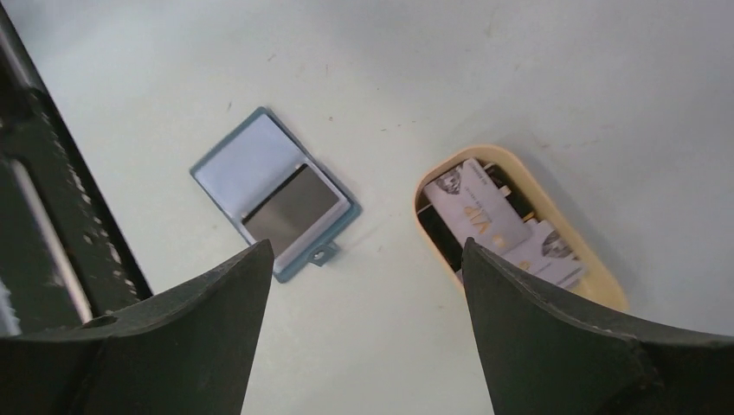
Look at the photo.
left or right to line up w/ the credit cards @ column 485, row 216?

Right, as far as I can tell.

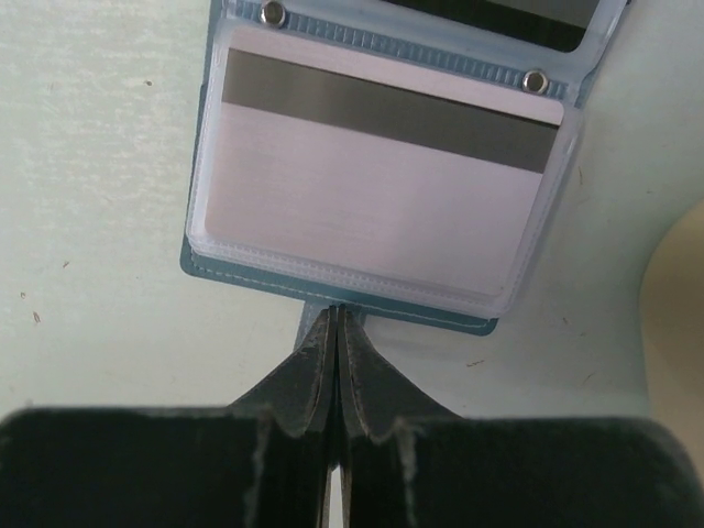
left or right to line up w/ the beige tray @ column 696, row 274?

Right, as far as I can tell.

